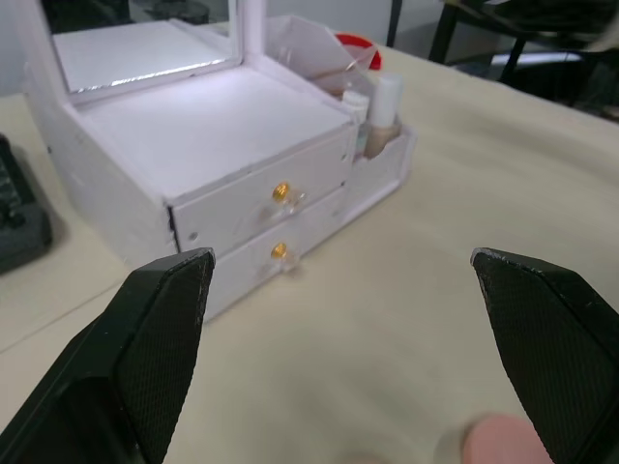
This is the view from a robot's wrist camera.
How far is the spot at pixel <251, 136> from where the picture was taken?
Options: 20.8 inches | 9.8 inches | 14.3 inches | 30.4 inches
9.8 inches
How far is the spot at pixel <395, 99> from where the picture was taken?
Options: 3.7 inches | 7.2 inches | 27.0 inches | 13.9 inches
13.9 inches
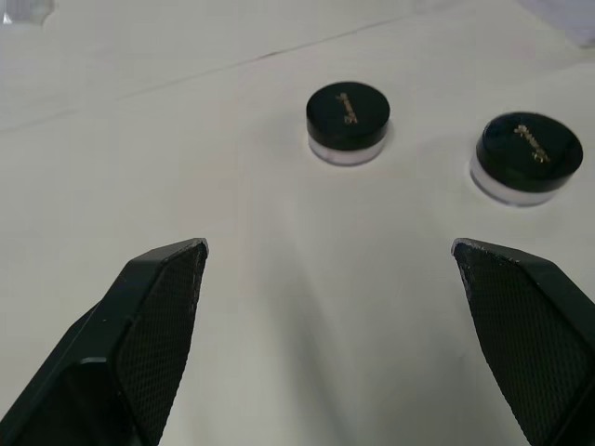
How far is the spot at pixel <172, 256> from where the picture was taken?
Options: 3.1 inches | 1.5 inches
3.1 inches
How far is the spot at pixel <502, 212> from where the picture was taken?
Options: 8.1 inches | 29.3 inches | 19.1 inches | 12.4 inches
8.1 inches
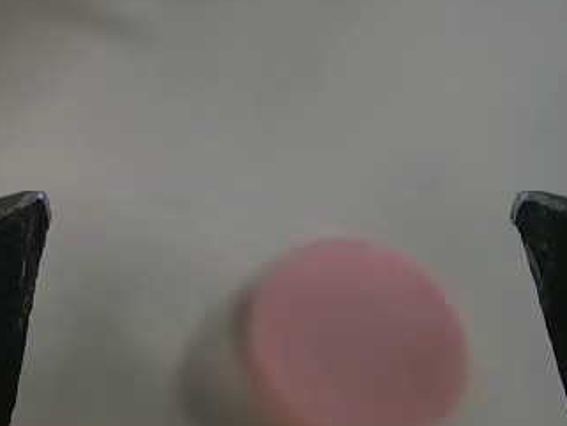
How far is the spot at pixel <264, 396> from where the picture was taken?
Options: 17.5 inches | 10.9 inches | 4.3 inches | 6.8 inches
6.8 inches
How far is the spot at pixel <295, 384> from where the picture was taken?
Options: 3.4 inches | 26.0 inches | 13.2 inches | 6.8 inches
6.8 inches
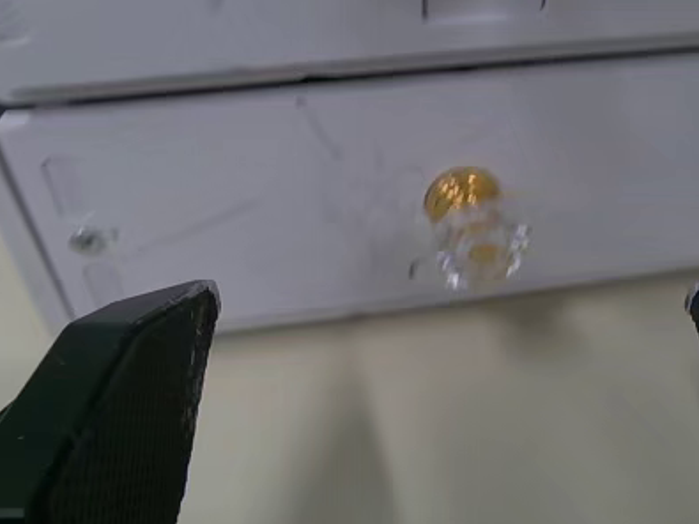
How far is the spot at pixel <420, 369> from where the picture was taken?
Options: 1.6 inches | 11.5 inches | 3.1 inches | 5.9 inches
5.9 inches
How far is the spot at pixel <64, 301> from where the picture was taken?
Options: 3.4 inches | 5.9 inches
5.9 inches
